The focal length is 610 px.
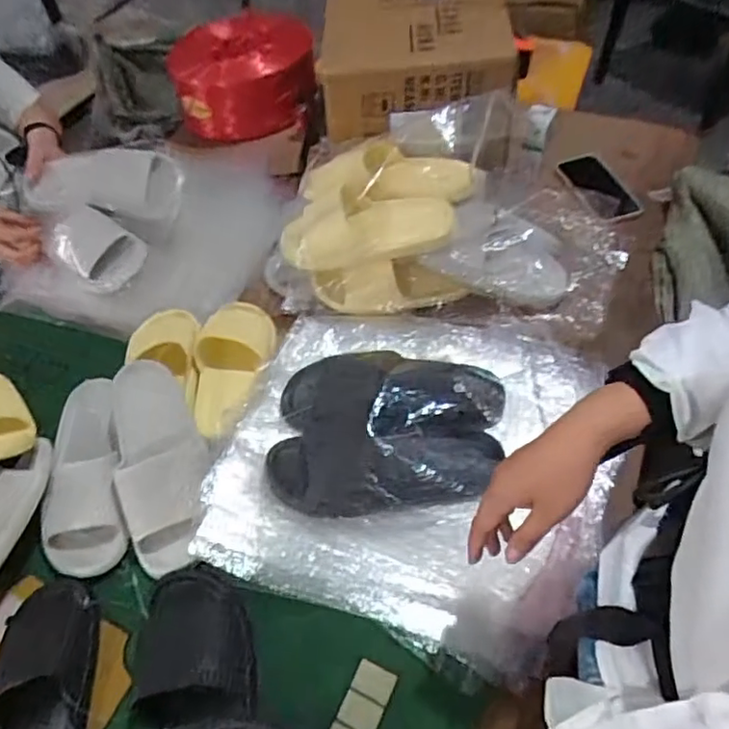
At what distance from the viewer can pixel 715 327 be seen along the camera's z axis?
43.8cm

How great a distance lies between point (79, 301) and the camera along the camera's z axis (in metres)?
0.876

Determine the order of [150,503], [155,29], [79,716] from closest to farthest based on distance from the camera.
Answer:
[79,716] < [150,503] < [155,29]

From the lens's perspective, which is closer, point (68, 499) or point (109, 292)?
point (68, 499)

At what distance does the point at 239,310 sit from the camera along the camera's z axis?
2.774ft

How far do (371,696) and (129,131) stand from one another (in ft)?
3.695

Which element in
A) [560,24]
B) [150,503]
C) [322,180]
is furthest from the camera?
[560,24]

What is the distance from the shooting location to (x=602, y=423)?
453 mm

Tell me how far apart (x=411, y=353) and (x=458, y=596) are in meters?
0.302

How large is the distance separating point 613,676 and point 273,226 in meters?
0.761

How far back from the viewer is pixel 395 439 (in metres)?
0.662

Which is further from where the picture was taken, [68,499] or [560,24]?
[560,24]

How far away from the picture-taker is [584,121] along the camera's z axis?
1026mm

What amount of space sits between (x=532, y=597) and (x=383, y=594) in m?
0.147

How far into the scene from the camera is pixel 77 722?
553mm

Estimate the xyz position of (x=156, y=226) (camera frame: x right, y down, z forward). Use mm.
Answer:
(-312, -206, 897)

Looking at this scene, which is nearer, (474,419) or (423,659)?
(423,659)

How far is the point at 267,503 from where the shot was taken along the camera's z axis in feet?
2.187

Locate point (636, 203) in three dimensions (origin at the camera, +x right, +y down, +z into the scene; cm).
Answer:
(42.1, -25.0, 95.8)

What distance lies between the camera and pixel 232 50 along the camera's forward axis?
1.088m

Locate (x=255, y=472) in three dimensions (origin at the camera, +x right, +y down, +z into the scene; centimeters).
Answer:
(-12.5, 12.3, 69.0)

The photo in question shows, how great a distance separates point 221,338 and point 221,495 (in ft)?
0.680

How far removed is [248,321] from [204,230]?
0.190 meters
